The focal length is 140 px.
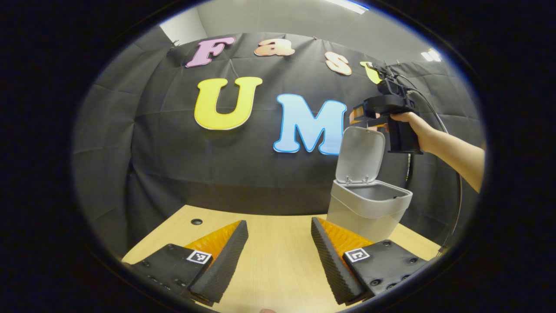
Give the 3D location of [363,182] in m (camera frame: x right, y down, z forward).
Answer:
(0.318, 0.088, 0.435)

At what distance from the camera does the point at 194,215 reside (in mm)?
580

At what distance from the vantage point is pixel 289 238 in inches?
20.09

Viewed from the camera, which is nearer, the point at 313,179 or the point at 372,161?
the point at 372,161

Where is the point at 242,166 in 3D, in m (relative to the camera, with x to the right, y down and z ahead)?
(-0.167, 0.026, 0.655)

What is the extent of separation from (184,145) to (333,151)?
0.791 m

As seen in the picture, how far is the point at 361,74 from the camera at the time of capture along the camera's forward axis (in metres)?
0.719

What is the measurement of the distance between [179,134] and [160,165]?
22.9cm

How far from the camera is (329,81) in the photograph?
0.681 metres

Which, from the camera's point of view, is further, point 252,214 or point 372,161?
point 252,214

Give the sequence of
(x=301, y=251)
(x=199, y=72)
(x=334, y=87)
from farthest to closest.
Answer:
(x=334, y=87), (x=199, y=72), (x=301, y=251)

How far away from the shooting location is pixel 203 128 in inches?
23.39

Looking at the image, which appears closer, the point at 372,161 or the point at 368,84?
the point at 372,161

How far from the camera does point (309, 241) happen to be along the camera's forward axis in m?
0.486

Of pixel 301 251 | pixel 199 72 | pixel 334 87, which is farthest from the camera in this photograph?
pixel 334 87

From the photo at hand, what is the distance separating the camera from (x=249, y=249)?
1.360 feet

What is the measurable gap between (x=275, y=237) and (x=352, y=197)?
38.6 centimetres

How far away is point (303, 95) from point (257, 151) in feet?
1.368

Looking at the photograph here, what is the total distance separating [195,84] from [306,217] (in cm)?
103.5

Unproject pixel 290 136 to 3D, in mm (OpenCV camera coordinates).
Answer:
(67, -141, 670)

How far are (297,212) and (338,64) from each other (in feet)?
3.784

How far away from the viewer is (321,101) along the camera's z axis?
2.253ft

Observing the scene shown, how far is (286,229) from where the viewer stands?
0.580 metres
